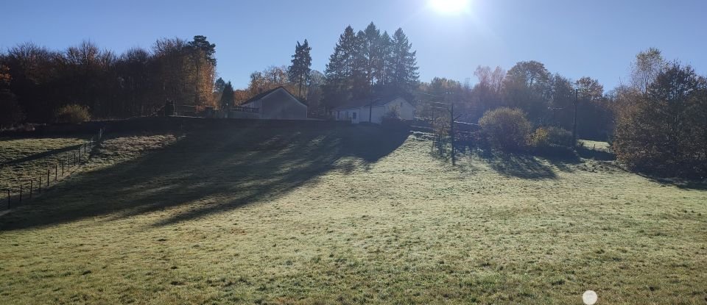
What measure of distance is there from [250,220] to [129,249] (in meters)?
5.03

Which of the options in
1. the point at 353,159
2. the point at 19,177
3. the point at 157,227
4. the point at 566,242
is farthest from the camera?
the point at 353,159

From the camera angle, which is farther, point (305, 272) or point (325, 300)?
point (305, 272)

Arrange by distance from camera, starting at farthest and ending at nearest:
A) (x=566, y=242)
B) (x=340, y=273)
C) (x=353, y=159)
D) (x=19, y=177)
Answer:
1. (x=353, y=159)
2. (x=19, y=177)
3. (x=566, y=242)
4. (x=340, y=273)

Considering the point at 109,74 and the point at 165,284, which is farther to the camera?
the point at 109,74

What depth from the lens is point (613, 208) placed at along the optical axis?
16.6 m

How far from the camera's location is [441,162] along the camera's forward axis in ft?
120

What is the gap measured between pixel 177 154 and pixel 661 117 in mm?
44267

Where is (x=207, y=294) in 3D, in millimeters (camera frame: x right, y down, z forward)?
(-2959, 2877, 7574)

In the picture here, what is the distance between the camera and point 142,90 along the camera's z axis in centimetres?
5462

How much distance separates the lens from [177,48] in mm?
60844

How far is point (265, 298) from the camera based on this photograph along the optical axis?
7.30m

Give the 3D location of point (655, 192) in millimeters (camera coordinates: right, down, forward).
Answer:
(17935, 2409, 22250)

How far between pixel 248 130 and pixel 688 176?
42.9 meters

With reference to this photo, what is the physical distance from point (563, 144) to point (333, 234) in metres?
47.3

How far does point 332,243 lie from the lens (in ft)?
38.1

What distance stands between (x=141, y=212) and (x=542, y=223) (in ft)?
58.1

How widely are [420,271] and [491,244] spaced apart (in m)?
3.40

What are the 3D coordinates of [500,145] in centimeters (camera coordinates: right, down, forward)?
(1799, -81, 4581)

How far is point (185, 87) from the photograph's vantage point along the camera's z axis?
2328 inches

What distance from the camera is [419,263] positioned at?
9.26m

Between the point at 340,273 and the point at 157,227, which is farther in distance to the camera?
the point at 157,227

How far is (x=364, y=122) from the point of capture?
5747cm
